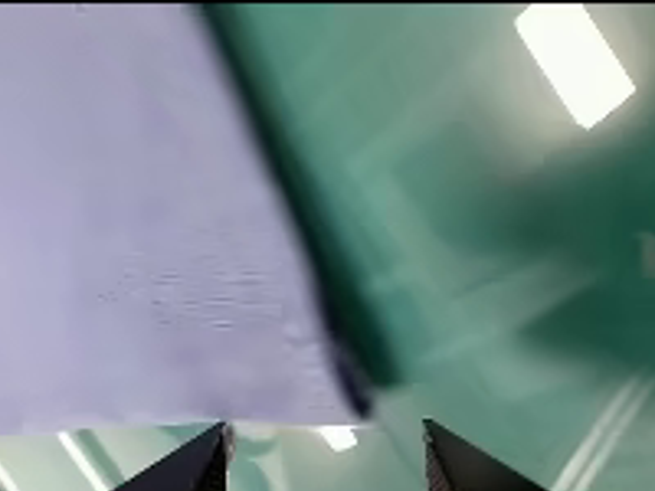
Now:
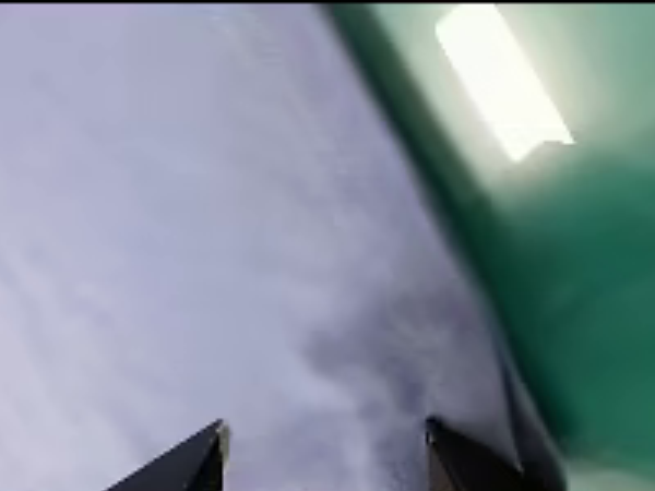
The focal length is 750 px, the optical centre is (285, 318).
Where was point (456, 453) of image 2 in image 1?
on the gripper
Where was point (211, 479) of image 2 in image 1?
on the gripper
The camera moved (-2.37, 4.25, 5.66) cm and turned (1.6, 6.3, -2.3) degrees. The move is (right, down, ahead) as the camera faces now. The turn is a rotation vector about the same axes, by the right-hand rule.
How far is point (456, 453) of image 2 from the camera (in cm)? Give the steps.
Match in image 1: it moves with the camera, so can't triangulate
Depth by eye ≈ 17.1 cm
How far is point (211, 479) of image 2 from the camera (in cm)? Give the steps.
Match in image 1: it moves with the camera, so can't triangulate
Depth by eye ≈ 18.0 cm
